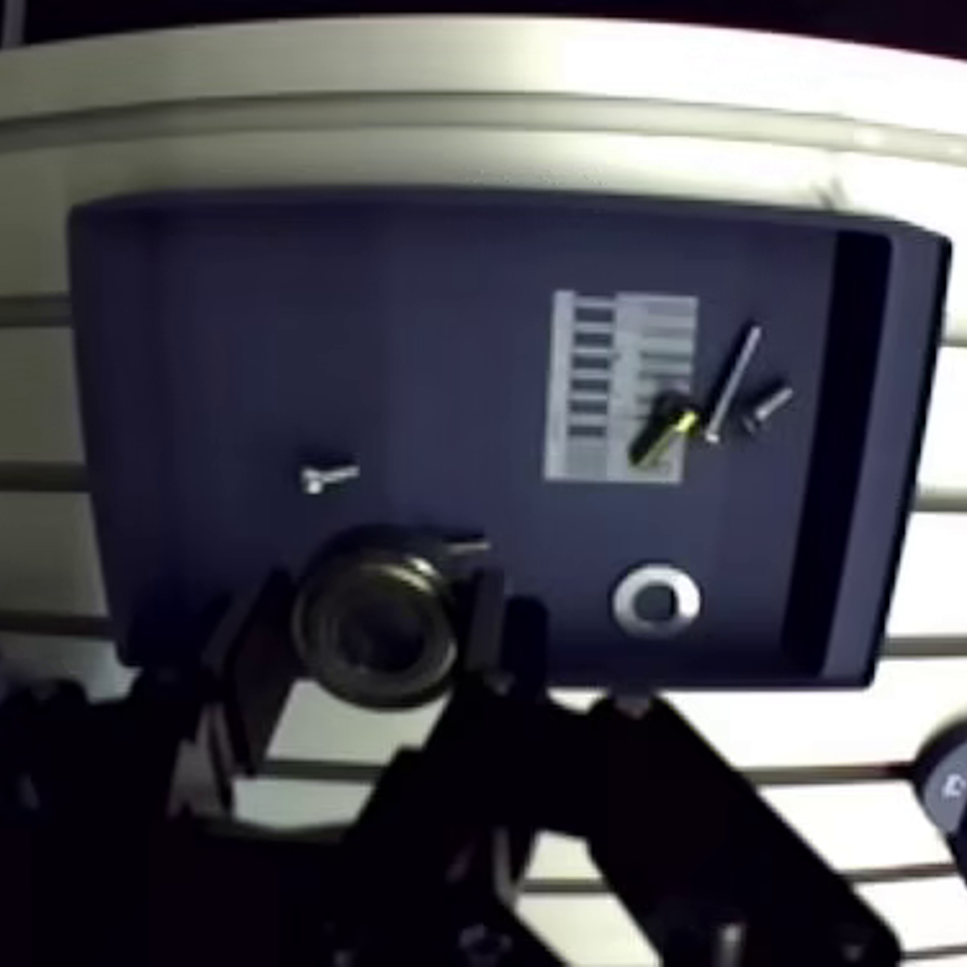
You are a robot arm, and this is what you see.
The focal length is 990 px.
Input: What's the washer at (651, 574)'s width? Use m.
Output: Somewhere near 0.024 m.
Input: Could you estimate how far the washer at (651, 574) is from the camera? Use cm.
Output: That's 26.8 cm.
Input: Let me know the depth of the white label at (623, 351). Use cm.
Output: Roughly 24.5 cm from the viewpoint.
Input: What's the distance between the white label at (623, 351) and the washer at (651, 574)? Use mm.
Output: 62 mm
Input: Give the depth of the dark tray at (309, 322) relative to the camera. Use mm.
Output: That's 240 mm.
